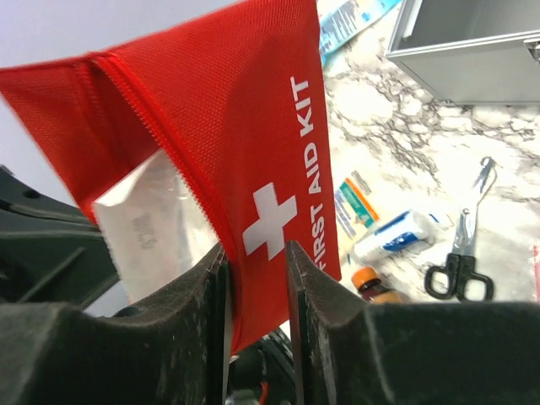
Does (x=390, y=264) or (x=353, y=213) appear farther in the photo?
(x=353, y=213)

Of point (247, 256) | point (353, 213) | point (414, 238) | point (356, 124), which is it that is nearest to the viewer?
point (247, 256)

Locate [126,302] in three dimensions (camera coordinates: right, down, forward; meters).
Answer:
(-0.303, 0.203, 0.683)

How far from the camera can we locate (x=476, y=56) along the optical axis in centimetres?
24.8

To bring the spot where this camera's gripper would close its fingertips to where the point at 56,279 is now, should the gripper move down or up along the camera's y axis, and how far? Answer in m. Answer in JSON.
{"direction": "down", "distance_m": 0.020}

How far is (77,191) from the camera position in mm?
144

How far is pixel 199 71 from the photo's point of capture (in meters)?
0.12

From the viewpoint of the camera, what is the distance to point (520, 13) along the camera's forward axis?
324 millimetres

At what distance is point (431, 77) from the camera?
1.021 ft

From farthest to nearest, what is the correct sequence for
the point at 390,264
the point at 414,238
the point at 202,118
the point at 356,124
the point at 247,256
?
the point at 356,124 → the point at 390,264 → the point at 414,238 → the point at 247,256 → the point at 202,118

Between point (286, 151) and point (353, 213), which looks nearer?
point (286, 151)

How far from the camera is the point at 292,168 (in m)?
0.15

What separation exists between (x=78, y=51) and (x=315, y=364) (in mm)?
579

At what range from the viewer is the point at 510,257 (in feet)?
0.96

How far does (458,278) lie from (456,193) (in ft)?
0.29

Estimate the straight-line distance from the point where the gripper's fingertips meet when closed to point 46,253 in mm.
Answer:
110

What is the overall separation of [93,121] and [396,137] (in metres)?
0.37

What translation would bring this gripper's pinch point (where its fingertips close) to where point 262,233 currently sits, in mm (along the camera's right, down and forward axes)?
(2, -7, -4)

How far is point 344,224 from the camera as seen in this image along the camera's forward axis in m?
0.44

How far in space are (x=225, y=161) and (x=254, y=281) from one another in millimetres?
56

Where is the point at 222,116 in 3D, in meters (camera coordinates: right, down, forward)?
(-0.018, -0.032, 0.119)

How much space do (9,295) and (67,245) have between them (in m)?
0.04

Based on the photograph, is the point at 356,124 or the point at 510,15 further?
the point at 356,124

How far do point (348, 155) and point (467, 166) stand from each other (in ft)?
0.54

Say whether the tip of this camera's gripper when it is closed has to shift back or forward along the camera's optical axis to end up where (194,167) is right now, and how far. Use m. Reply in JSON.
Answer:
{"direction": "back", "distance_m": 0.038}

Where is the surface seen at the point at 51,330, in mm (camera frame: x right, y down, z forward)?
(-24, 13, 35)

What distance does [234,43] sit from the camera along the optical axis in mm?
122
